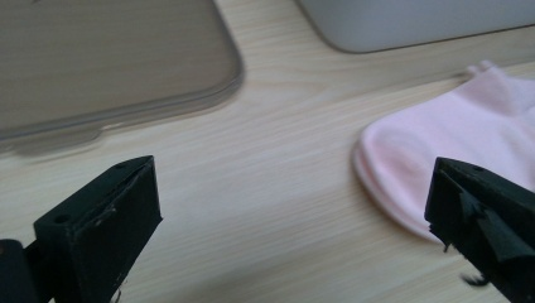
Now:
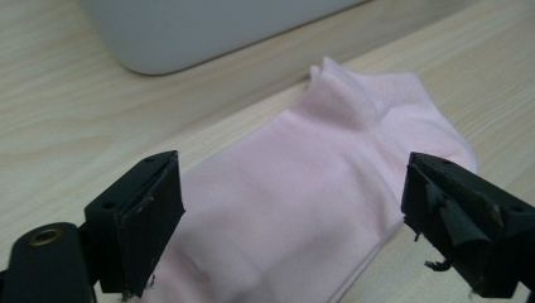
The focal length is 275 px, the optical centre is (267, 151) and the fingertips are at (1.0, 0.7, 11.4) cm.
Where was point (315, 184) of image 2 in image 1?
[477, 144]
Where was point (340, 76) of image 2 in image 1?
[500, 73]
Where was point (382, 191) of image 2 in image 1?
[532, 159]
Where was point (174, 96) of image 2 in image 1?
[363, 68]
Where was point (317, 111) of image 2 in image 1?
[476, 96]
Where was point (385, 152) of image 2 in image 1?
[532, 133]
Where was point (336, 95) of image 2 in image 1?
[498, 85]
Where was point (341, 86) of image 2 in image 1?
[502, 80]
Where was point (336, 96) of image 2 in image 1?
[497, 86]
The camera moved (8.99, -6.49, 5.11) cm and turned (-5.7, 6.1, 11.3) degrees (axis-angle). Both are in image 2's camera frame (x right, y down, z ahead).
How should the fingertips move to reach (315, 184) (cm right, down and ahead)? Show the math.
Match in image 1: (477, 144)
Lens distortion: small
Without the rotation = (477, 144) rotated by (5.7, -6.1, -11.3) degrees = (429, 82)
Disparity in x = 429 - 315 = 114 px
Pixels from centre = 429 - 267 = 162 px
Depth = (focal length * move right - pixels from centre * move ahead) / disparity = (275 * 8.99 - 162 * 5.11) / 114 = (2472.25 - 827.82) / 114 = 1644.43 / 114 = 14.4 cm
Right of the camera = (x - centre x) * depth / focal length = (315 - 267) * 14.4 / 275 = 2.5 cm
Down from the camera = (y - centre y) * depth / focal length = (184 - 151) * 14.4 / 275 = 1.7 cm
Offset = (right, down, depth) - fingertips = (2.5, 1.7, 14.4) - (1.0, 0.7, 11.4) = (1.5, 1.0, 3.0) cm
If I closed now, would that point be between the fingertips? no
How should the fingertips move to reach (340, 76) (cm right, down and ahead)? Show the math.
Match in image 1: (500, 73)
Lens distortion: small
Without the rotation = (500, 73) rotated by (5.7, -6.1, -11.3) degrees = (441, 10)
Disparity in x = 441 - 340 = 101 px
Pixels from centre = 441 - 267 = 174 px
Depth = (focal length * move right - pixels from centre * move ahead) / disparity = (275 * 8.99 - 174 * 5.11) / 101 = (2472.25 - 889.14) / 101 = 1583.11 / 101 = 15.7 cm
Right of the camera = (x - centre x) * depth / focal length = (340 - 267) * 15.7 / 275 = 4.2 cm
Down from the camera = (y - centre y) * depth / focal length = (76 - 151) * 15.7 / 275 = -4.3 cm
Offset = (right, down, depth) - fingertips = (4.2, -4.3, 15.7) - (1.0, 0.7, 11.4) = (3.2, -5.0, 4.3) cm
If I closed now, would that point be between the fingertips? no
